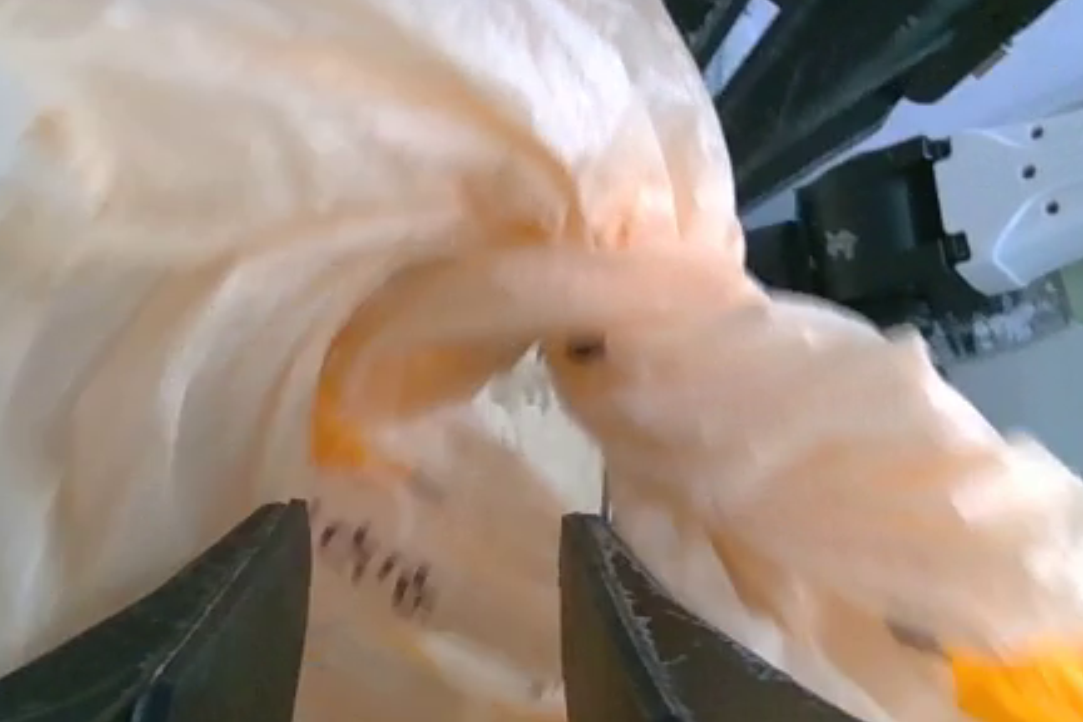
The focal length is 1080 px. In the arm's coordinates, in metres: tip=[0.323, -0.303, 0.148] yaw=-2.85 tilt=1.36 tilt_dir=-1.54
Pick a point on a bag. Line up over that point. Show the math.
Bag: at (53, 119)
Spot straight below the gripper: (430, 532)
Error right in the image ≈ -0.064 m
Error up in the image ≈ 0.032 m
Image right, in the arm's axes = (cos(yaw), sin(yaw)) = (cos(-2.85), sin(-2.85)) = (-0.958, -0.287)
Image up, in the arm's axes = (-sin(yaw), cos(yaw)) = (0.287, -0.958)
Move = error right × image right + error up × image up = -0.064 × (-0.958, -0.287) + 0.032 × (0.287, -0.958) = (0.070, -0.012) m
Target = tip + move = (0.323, -0.303) + (0.070, -0.012) = (0.393, -0.315) m
Distance to move = √(0.070² + (-0.012)²) = 0.071 m
Lined up already (within 0.02 m)? 0.071 ≥ 0.02, so no
